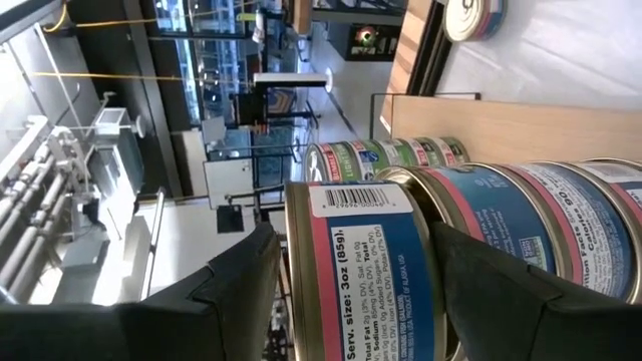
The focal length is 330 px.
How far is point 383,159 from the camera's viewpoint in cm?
29.7

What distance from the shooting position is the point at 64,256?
10.164 feet

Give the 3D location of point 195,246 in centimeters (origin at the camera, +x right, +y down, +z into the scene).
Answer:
(-175.5, 84.6, 439.9)

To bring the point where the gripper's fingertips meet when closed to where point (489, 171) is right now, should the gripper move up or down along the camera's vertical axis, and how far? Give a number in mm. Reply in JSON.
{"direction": "up", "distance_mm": 24}

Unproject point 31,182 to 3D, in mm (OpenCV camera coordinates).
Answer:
(-2566, -17, 2815)

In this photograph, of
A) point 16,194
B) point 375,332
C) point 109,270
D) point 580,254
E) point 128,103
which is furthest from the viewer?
point 128,103

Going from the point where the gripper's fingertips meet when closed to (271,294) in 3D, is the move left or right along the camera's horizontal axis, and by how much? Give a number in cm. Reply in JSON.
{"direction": "left", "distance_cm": 2.5}

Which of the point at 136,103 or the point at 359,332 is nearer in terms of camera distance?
the point at 359,332

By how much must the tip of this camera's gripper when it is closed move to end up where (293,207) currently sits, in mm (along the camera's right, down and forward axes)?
(-20, -12, -5)

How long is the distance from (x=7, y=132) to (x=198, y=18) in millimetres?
2238

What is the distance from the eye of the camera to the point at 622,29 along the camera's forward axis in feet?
1.053

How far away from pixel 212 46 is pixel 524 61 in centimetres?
432.5

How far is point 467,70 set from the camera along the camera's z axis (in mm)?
532

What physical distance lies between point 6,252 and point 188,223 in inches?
85.18

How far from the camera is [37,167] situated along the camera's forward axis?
2.915 m

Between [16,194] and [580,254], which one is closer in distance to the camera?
[580,254]

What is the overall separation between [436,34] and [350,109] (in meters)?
2.618

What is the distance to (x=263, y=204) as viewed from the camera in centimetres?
452.3

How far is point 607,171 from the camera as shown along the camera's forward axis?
156 mm

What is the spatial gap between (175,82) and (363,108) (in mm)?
2780

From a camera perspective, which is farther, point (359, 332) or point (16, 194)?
point (16, 194)

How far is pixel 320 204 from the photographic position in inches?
4.10

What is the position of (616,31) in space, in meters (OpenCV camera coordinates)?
(0.296, -0.154, 0.326)

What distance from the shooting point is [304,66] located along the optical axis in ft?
14.733

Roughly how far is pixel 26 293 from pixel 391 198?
12.035ft

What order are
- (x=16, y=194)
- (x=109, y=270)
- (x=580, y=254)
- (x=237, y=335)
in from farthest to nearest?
1. (x=109, y=270)
2. (x=16, y=194)
3. (x=580, y=254)
4. (x=237, y=335)

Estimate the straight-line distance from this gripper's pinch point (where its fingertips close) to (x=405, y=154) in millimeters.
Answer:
220
